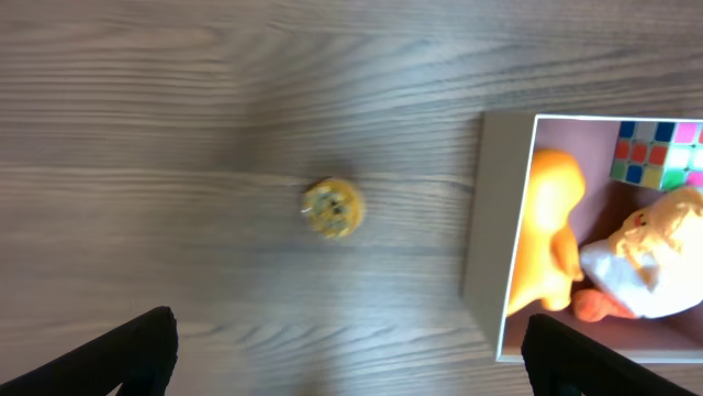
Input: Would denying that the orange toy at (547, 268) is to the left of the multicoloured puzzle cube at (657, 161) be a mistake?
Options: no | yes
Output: yes
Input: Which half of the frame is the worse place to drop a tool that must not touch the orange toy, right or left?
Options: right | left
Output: right
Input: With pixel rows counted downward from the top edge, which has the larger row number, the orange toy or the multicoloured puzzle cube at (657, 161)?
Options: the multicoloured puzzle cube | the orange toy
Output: the orange toy
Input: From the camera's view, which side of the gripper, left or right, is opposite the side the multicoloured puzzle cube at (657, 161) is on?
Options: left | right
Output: left
